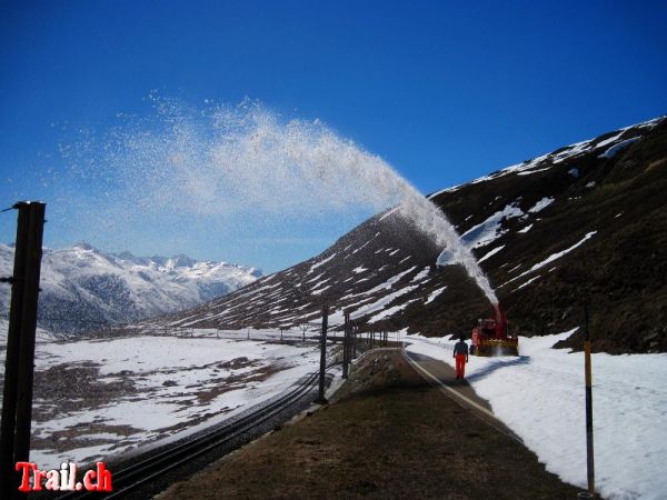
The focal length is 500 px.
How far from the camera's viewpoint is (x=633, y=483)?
709 cm

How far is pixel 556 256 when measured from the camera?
6081 cm

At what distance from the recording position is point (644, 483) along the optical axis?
6992 mm

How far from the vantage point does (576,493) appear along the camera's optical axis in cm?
744

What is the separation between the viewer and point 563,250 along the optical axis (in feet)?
201

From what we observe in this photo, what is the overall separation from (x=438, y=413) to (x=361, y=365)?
2910cm

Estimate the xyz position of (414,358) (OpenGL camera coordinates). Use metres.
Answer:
(6.14, -8.25, -38.41)

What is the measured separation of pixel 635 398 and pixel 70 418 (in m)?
35.5

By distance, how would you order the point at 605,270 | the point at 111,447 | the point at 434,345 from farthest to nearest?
the point at 434,345
the point at 605,270
the point at 111,447

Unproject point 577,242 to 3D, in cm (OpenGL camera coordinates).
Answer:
(2888, 86, -5969)

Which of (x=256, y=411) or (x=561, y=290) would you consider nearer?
(x=256, y=411)

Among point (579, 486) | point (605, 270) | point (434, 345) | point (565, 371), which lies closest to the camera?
point (579, 486)

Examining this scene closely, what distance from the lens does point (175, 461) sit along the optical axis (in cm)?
1725

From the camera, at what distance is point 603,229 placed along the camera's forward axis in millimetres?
57656

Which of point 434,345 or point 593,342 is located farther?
point 434,345

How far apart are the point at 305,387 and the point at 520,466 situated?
1167 inches

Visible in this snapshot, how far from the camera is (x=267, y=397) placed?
116 ft

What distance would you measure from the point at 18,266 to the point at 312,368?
4798 centimetres

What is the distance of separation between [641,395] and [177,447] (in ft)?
52.5

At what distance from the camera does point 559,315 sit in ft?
129

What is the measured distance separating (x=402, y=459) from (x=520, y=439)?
2891 mm

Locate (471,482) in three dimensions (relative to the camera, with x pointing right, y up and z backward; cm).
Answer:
(231, -389, -842)

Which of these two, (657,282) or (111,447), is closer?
(111,447)
